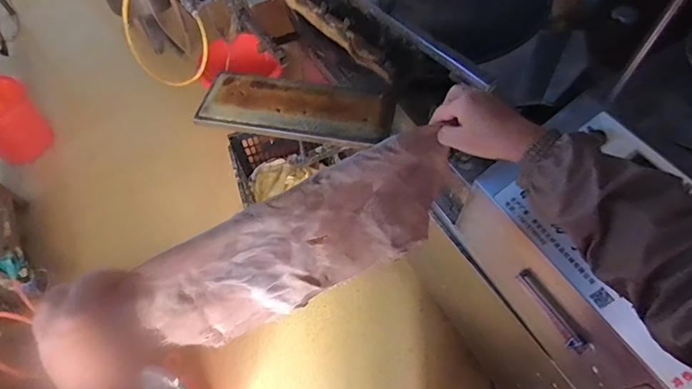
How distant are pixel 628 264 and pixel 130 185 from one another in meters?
1.85

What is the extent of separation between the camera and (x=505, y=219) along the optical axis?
2.478 feet

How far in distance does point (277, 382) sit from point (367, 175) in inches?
42.27

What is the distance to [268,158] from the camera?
1.59m

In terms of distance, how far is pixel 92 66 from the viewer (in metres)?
2.16

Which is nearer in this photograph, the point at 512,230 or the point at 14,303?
the point at 512,230

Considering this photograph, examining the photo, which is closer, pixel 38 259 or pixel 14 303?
pixel 14 303

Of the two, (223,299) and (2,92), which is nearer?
(223,299)

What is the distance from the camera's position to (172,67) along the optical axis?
7.124 ft

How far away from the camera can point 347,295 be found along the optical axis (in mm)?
1433

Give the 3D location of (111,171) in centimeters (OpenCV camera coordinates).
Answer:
(-103.9, -10.0, 180.5)

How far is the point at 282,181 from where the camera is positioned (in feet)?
4.87

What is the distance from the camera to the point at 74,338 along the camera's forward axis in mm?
312

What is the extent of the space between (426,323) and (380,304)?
16.3 centimetres

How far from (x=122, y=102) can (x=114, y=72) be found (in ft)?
0.77

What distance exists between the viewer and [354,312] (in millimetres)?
1397

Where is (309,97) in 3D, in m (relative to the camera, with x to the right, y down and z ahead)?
(-0.082, -0.217, 0.914)

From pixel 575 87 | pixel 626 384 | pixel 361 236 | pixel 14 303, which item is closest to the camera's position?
pixel 361 236

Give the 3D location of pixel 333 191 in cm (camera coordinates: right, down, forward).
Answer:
(-1.4, -0.3, 46.0)

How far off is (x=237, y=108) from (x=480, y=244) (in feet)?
2.01

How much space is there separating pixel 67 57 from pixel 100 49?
0.18 metres

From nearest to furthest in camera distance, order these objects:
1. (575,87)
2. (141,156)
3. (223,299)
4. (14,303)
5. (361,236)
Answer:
(223,299) < (361,236) < (575,87) < (14,303) < (141,156)

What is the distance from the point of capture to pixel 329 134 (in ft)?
2.84
